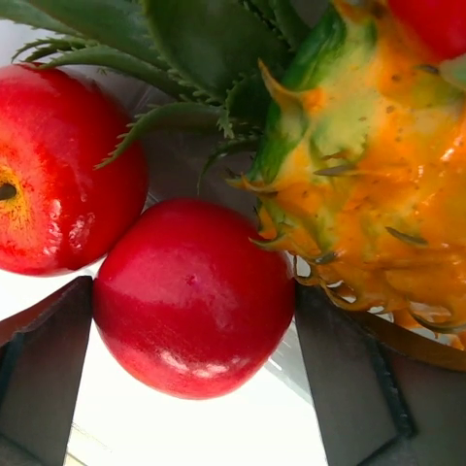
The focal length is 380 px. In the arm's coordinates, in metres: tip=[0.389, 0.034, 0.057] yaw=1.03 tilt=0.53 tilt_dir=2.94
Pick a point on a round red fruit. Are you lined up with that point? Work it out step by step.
Round red fruit: at (194, 296)
Going straight down, the gripper lands at: (193, 286)
Error right in the image ≈ 0.005 m
Error up in the image ≈ 0.009 m, ignoring height (the point only appears below the landing spot because of the viewpoint)
Image right, in the arm's axes = (cos(yaw), sin(yaw)) = (cos(1.03), sin(1.03)) = (0.515, 0.857)
Image up, in the arm's axes = (-sin(yaw), cos(yaw)) = (-0.857, 0.515)
Move = error right × image right + error up × image up = 0.005 × (0.515, 0.857) + 0.009 × (-0.857, 0.515) = (-0.005, 0.009) m
New position = tip + move = (0.389, 0.034) + (-0.005, 0.009) = (0.384, 0.043) m
Distance to move = √((-0.005)² + 0.009²) = 0.010 m
Lined up (within 0.02 m)? 0.010 < 0.02, so yes
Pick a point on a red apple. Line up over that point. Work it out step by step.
Red apple: at (29, 184)
Going straight down, the gripper lands at: (193, 286)
Error right in the image ≈ -0.046 m
Error up in the image ≈ 0.044 m
Image right, in the arm's axes = (cos(yaw), sin(yaw)) = (cos(1.03), sin(1.03)) = (0.515, 0.857)
Image up, in the arm's axes = (-sin(yaw), cos(yaw)) = (-0.857, 0.515)
Move = error right × image right + error up × image up = -0.046 × (0.515, 0.857) + 0.044 × (-0.857, 0.515) = (-0.061, -0.017) m
New position = tip + move = (0.389, 0.034) + (-0.061, -0.017) = (0.328, 0.017) m
Distance to move = √((-0.061)² + (-0.017)²) = 0.063 m
Lined up to begin with (within 0.02 m)? 0.063 ≥ 0.02, so no
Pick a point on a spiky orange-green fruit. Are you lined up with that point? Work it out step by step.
Spiky orange-green fruit: at (388, 194)
Going straight down, the gripper lands at: (193, 286)
Error right in the image ≈ 0.051 m
Error up in the image ≈ 0.053 m
Image right, in the arm's axes = (cos(yaw), sin(yaw)) = (cos(1.03), sin(1.03)) = (0.515, 0.857)
Image up, in the arm's axes = (-sin(yaw), cos(yaw)) = (-0.857, 0.515)
Move = error right × image right + error up × image up = 0.051 × (0.515, 0.857) + 0.053 × (-0.857, 0.515) = (-0.019, 0.071) m
New position = tip + move = (0.389, 0.034) + (-0.019, 0.071) = (0.370, 0.105) m
Distance to move = √((-0.019)² + 0.071²) = 0.073 m
Lined up (within 0.02 m)? 0.073 ≥ 0.02, so no
